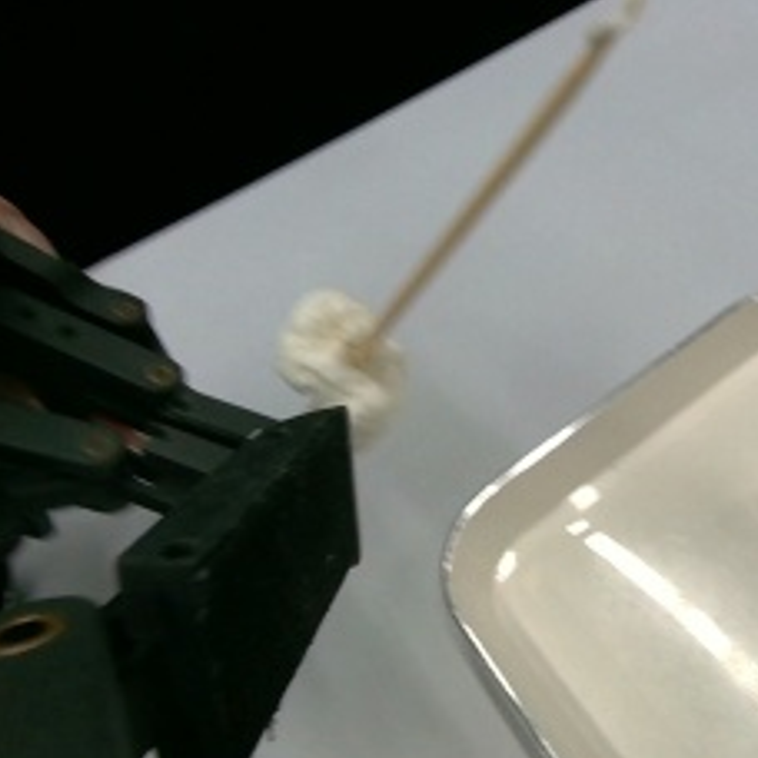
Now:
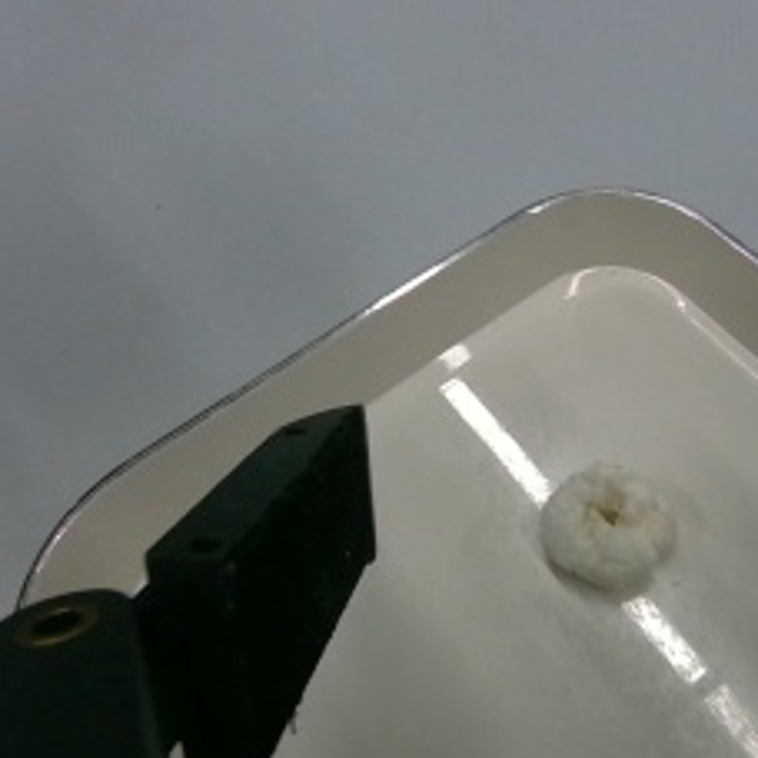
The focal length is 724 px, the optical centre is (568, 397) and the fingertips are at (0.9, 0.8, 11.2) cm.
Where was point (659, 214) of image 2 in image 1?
out of view
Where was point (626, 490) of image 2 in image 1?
out of view
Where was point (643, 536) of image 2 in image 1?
out of view
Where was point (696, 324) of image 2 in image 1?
out of view
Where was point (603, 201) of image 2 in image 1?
out of view
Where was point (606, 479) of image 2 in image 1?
out of view
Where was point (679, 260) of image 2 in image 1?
out of view
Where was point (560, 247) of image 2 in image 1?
[756, 333]
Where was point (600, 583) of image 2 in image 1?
out of view
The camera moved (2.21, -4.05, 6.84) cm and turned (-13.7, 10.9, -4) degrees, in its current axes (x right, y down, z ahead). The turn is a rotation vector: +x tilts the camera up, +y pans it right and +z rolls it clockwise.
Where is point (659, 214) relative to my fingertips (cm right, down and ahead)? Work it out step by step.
Same point in image 1: out of view, so can't triangulate
Depth ≈ 15.4 cm
Right of the camera = (x - centre x) · depth / focal length = (659 - 568) · 15.4 / 724 = 1.9 cm
Down from the camera = (y - centre y) · depth / focal length = (214 - 397) · 15.4 / 724 = -3.9 cm
Offset = (right, down, depth) - fingertips = (1.9, -3.9, 15.4) - (0.9, 0.8, 11.2) = (1.0, -4.7, 4.2) cm
Between the fingers? no
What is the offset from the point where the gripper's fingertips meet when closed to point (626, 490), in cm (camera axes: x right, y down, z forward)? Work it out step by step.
Same point in image 1: out of view, so can't triangulate
Depth ≈ 12.8 cm
Right of the camera = (x - centre x) · depth / focal length = (626 - 568) · 12.8 / 724 = 1.0 cm
Down from the camera = (y - centre y) · depth / focal length = (490 - 397) · 12.8 / 724 = 1.6 cm
Offset = (right, down, depth) - fingertips = (1.0, 1.6, 12.8) - (0.9, 0.8, 11.2) = (0.1, 0.8, 1.6) cm
Between the fingers? maybe
